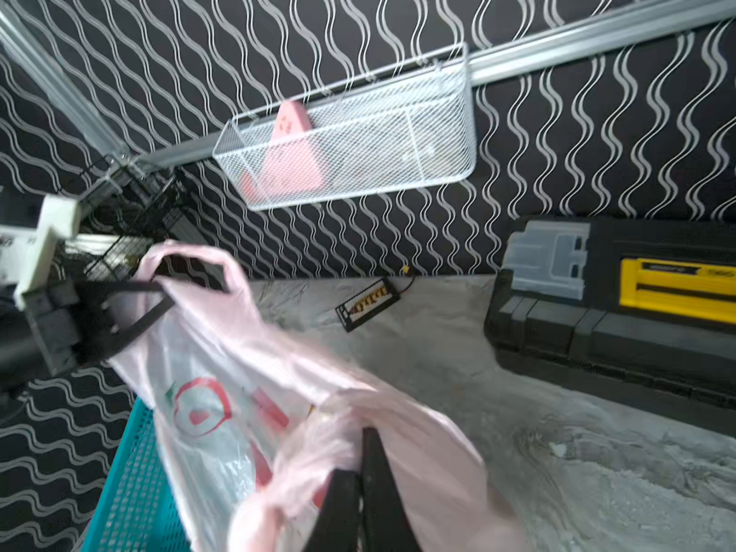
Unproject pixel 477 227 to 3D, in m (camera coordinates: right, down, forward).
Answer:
(0.227, -0.095, 0.645)

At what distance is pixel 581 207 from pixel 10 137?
3.352 feet

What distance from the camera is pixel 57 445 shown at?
23.84 inches

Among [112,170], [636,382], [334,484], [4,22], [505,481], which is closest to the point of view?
[334,484]

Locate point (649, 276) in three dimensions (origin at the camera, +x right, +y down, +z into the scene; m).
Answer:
(0.346, 0.000, 0.384)

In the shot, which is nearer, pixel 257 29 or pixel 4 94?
pixel 257 29

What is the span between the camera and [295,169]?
1.602 feet

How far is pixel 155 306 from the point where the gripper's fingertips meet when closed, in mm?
285

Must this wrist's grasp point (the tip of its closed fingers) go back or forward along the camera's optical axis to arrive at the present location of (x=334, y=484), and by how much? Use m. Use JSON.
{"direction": "back", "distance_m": 0.025}

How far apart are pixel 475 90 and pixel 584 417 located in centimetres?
48.3

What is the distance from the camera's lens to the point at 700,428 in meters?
0.420

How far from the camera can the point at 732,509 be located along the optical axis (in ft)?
1.207

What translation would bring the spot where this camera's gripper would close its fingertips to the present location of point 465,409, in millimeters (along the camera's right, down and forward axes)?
(164, 159, 428)

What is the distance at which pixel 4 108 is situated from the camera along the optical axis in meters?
0.528

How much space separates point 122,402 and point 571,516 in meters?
0.885

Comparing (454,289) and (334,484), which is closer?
(334,484)

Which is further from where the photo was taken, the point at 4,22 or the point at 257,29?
the point at 4,22

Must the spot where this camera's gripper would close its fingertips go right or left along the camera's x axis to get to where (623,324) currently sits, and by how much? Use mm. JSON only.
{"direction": "right", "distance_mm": 299}

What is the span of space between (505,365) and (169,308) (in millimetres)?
504

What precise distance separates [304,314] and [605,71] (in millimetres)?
693

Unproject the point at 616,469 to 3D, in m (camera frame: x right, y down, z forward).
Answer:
(0.331, 0.241, 0.420)

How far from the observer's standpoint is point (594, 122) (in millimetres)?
451

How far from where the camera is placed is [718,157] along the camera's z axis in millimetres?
452

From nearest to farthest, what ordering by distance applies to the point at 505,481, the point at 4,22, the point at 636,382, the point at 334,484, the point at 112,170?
the point at 334,484 < the point at 636,382 < the point at 505,481 < the point at 4,22 < the point at 112,170

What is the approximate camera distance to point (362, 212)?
0.697 metres

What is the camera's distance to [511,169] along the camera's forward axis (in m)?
0.535

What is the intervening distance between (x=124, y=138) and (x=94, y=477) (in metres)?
0.687
